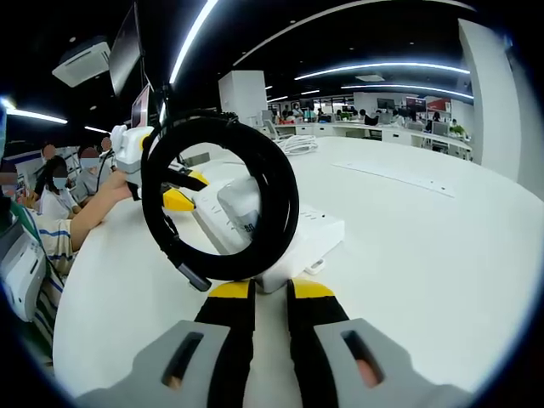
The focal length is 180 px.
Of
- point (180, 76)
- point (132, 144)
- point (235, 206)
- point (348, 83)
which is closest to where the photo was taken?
point (235, 206)

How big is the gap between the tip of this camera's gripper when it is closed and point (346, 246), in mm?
65

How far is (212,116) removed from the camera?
0.242 ft

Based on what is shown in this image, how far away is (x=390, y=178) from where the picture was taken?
291mm

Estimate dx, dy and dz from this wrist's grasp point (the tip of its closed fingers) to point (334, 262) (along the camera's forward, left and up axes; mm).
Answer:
(11, -42, 6)

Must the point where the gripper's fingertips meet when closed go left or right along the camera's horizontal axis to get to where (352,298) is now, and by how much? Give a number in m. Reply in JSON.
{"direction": "right", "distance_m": 0.045}

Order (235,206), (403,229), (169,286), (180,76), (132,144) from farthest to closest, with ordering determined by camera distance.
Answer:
(180,76)
(132,144)
(403,229)
(169,286)
(235,206)

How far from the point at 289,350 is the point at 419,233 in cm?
17.3

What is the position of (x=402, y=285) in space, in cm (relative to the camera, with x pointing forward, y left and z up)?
(10.0, -10.0, -6.3)

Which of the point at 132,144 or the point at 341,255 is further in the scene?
the point at 132,144

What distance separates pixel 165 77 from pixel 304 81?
4.210 meters

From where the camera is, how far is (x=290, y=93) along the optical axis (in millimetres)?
5113

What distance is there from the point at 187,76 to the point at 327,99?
4395mm

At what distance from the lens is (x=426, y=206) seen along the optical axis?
0.186 metres

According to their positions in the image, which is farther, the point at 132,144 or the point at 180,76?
the point at 180,76

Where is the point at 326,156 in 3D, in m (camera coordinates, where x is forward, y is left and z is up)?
(0.480, -0.157, 0.132)

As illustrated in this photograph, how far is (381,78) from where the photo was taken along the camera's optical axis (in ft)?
12.188

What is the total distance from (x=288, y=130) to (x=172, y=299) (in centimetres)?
390.4

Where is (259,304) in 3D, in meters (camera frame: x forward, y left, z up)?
(0.112, 0.008, -0.071)

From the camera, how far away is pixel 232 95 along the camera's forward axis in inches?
178.04

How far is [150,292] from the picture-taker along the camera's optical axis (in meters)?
0.121

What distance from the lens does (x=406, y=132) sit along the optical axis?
61.38 inches

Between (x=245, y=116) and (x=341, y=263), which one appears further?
(x=245, y=116)

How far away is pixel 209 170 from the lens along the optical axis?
0.505 m

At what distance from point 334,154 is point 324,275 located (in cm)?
45.7

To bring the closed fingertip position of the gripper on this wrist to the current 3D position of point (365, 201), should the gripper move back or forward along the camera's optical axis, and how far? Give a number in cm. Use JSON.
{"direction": "forward", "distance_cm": 9.8}

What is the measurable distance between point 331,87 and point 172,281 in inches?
249.12
